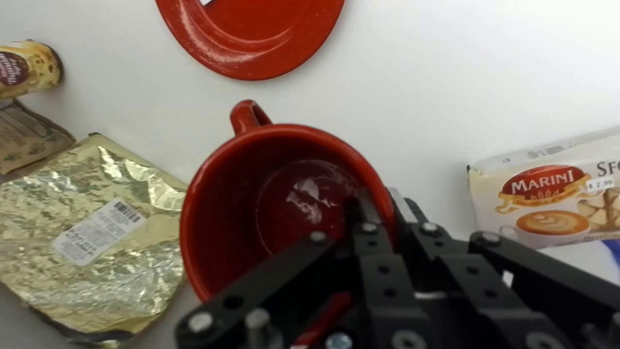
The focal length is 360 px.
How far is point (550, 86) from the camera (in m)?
0.392
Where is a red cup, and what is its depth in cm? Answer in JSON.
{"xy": [276, 178], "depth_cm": 21.6}
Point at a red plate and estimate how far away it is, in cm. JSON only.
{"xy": [253, 38], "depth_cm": 46.3}
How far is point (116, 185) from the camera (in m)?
0.551
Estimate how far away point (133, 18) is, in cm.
50.2
